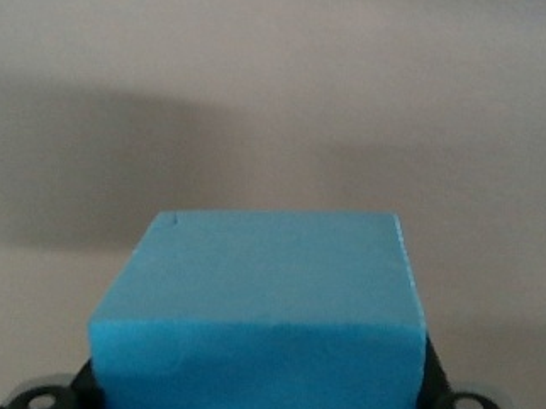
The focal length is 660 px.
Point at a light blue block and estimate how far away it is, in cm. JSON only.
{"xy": [258, 336], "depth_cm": 11.4}
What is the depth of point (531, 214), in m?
0.272
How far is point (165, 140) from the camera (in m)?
0.247
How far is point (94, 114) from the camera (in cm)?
24.1
